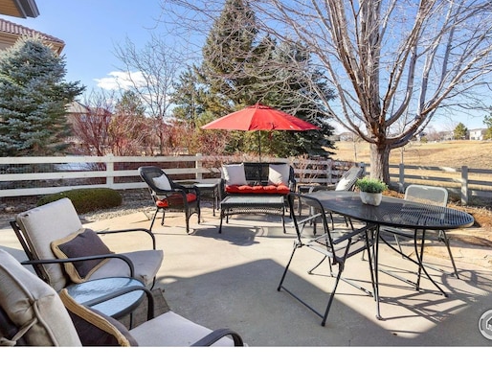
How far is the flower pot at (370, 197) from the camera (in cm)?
295.1
